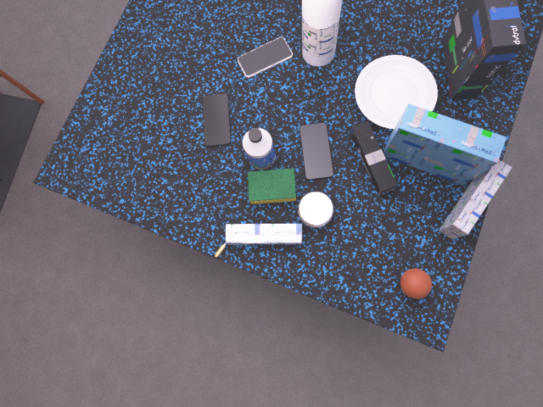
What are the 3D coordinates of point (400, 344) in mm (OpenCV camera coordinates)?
(481, 525, 1445)

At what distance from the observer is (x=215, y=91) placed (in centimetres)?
104.7

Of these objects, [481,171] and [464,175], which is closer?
[481,171]

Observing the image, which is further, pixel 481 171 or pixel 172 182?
pixel 172 182

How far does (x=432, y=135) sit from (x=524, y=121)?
107.6 cm

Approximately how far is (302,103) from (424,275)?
0.520 metres

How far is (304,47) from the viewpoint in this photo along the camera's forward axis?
3.264ft

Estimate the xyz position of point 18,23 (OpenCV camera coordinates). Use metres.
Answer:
(-1.226, -0.873, 1.882)

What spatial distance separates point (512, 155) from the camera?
1.560 metres

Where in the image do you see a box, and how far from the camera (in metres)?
(443, 145), 0.796 metres

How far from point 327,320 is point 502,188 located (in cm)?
86.5

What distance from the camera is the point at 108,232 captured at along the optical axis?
162.4 cm

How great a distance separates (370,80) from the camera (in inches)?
39.70

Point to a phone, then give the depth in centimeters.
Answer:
(216, 119), 102.0 centimeters

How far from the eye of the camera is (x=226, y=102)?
1028 millimetres

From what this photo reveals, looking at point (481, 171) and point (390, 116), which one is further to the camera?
point (390, 116)

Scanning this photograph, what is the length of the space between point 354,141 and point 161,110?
518mm

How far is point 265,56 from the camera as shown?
1048 mm

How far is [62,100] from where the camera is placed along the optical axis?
1.774m
